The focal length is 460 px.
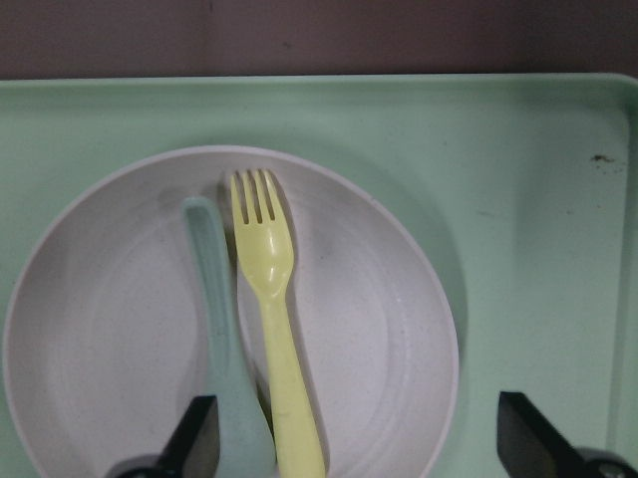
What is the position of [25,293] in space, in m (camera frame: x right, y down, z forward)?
(-0.127, 0.023, 0.199)

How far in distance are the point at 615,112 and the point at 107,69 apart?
23.9 cm

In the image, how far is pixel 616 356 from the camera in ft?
0.76

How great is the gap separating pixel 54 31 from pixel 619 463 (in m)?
0.26

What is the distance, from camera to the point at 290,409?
219 millimetres

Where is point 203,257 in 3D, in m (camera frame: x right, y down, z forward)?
(-0.054, 0.008, 0.213)

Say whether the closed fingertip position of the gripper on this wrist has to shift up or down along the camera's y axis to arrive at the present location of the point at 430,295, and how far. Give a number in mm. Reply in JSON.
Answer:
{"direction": "up", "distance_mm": 32}

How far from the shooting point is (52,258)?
0.655ft

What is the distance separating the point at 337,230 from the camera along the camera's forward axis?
216 mm

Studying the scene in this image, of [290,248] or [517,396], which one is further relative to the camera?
[290,248]

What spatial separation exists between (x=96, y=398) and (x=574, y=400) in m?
0.24

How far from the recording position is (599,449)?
239 millimetres

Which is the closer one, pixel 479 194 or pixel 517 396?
pixel 517 396

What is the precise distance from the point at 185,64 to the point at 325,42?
0.07 metres

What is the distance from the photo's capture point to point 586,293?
9.01 inches

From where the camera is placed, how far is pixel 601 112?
0.716 feet

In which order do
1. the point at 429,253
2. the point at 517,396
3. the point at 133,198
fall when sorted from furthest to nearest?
1. the point at 429,253
2. the point at 133,198
3. the point at 517,396

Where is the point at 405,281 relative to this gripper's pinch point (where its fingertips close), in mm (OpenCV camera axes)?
(27, -38, 54)

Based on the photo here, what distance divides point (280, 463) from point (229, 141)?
15.7cm

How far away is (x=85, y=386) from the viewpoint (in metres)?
0.22

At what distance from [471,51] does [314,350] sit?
160mm

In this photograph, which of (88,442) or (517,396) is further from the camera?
(88,442)

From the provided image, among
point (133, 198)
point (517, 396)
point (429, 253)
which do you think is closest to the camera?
point (517, 396)

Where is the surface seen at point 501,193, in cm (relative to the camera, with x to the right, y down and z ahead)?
(8.7, -2.2, 22.3)

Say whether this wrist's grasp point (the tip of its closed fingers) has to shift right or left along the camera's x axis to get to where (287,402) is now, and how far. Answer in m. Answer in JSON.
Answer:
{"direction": "left", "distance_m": 0.028}

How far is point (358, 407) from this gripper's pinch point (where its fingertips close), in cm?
7.7

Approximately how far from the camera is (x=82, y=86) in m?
0.21
